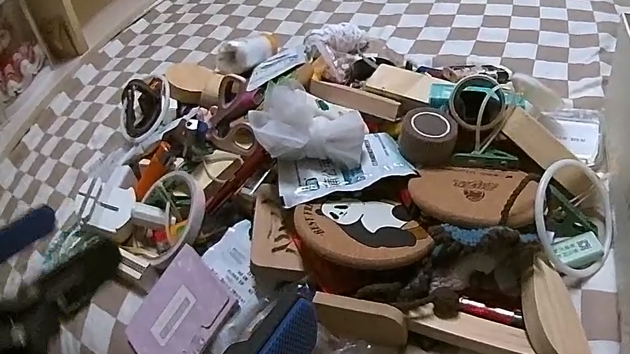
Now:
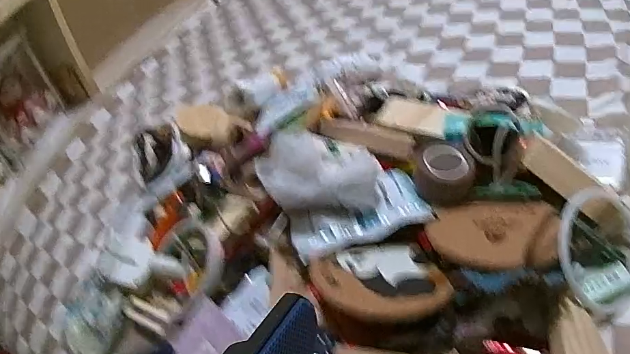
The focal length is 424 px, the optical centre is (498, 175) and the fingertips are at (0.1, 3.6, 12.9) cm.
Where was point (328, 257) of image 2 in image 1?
[312, 205]
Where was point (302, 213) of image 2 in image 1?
[290, 164]
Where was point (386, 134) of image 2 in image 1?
[374, 97]
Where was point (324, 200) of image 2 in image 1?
[312, 152]
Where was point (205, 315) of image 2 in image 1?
[184, 262]
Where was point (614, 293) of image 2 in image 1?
[585, 260]
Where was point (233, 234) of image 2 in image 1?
[217, 184]
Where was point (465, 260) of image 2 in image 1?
[445, 215]
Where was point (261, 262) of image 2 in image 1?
[245, 215]
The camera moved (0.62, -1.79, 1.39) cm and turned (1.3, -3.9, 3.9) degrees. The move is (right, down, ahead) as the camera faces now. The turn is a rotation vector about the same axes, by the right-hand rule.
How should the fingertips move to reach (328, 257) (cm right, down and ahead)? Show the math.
Match in image 1: (312, 205)
Lens distortion: too large to triangulate
Depth by eye ≈ 24.8 cm
Right of the camera ≈ -10.7 cm
Down from the camera ≈ 5.1 cm
Offset = (right, down, depth) − fingertips = (-10.7, 5.1, 24.8) − (0.1, 3.6, 12.9) = (-10.8, 1.5, 11.9) cm
Would the fingertips close on that exact spot? no
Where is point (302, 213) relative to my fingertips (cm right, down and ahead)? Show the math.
Match in image 1: (290, 164)
Lens distortion: too large to triangulate
Depth by eye ≈ 27.0 cm
Right of the camera ≈ -13.5 cm
Down from the camera ≈ 2.6 cm
Offset = (right, down, depth) − fingertips = (-13.5, 2.6, 27.0) − (0.1, 3.6, 12.9) = (-13.6, -1.0, 14.1) cm
Would the fingertips close on that exact spot? no
